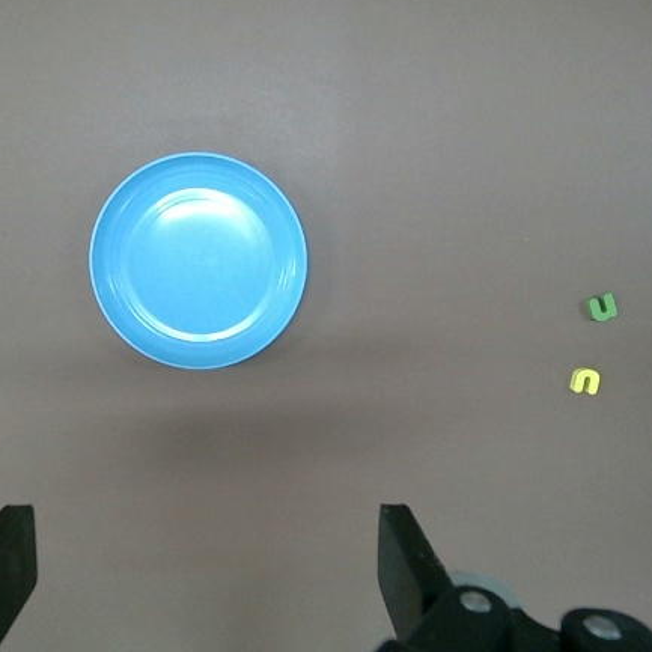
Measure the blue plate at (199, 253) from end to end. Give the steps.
Actual size ≈ 19.7 cm
Opposite edges: (89, 260), (306, 260)
Size in the image = 306 - 89 = 217 px
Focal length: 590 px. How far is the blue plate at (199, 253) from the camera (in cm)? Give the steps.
Distance = focal length * actual size / size in the image = 590 * 19.7 / 217 = 53.6 cm
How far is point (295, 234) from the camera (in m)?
0.531
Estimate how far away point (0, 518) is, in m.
0.140
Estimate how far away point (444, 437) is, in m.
0.576
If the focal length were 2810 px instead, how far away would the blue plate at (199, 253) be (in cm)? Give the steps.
Distance = focal length * actual size / size in the image = 2810 * 19.7 / 217 = 255.1 cm
